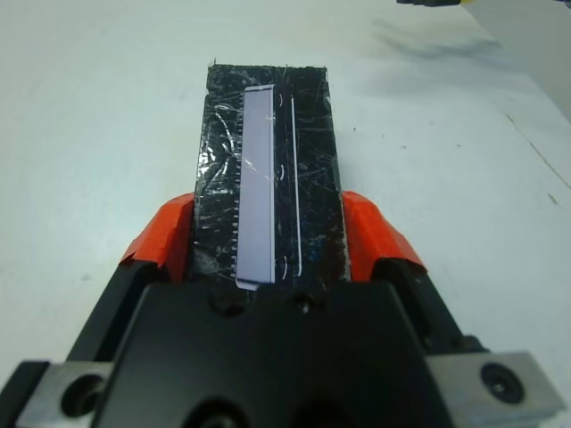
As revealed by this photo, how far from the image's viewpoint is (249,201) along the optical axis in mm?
106

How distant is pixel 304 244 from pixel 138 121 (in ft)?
0.456

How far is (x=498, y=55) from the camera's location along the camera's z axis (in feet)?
0.826

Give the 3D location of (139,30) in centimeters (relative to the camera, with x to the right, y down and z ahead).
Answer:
(-11.9, -17.8, 24.2)

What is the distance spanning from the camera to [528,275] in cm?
12.0

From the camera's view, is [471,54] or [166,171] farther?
[471,54]

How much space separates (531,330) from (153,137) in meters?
0.208

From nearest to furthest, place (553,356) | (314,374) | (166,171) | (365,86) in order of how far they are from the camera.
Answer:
(314,374) < (553,356) < (166,171) < (365,86)

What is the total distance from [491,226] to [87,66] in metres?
0.289

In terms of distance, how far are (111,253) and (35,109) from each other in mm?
134

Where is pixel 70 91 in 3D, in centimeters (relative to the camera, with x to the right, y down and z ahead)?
(-14.0, -9.4, 18.5)

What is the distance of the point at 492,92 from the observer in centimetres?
21.1

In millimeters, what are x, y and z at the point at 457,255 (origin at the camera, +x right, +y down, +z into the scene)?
(88, 14, 125)

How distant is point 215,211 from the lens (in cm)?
10.5

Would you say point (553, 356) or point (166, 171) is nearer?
point (553, 356)

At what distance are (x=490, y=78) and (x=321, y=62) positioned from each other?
0.145 meters

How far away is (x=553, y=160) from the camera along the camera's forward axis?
6.59 inches

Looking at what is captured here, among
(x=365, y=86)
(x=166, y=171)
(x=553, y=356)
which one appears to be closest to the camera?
(x=553, y=356)

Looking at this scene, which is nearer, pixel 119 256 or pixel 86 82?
pixel 119 256

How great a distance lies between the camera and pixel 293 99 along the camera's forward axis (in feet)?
0.415

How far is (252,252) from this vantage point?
0.322ft

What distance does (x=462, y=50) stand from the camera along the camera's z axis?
0.826ft
